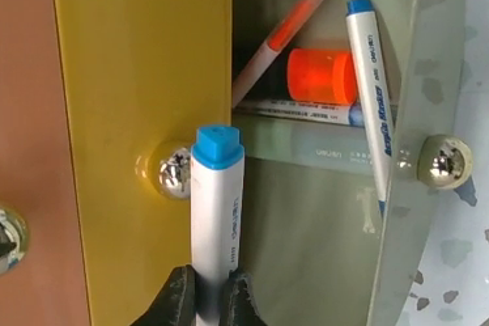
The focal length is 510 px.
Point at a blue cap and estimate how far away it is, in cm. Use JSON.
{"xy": [216, 149], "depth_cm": 11.2}
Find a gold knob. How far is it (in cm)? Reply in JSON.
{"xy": [446, 163], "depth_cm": 20.2}
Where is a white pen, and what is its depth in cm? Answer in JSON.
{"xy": [361, 22], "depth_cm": 22.7}
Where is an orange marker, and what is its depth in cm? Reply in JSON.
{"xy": [303, 9], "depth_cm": 23.4}
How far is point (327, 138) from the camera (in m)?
0.264
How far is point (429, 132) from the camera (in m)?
0.207
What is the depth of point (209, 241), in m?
0.126
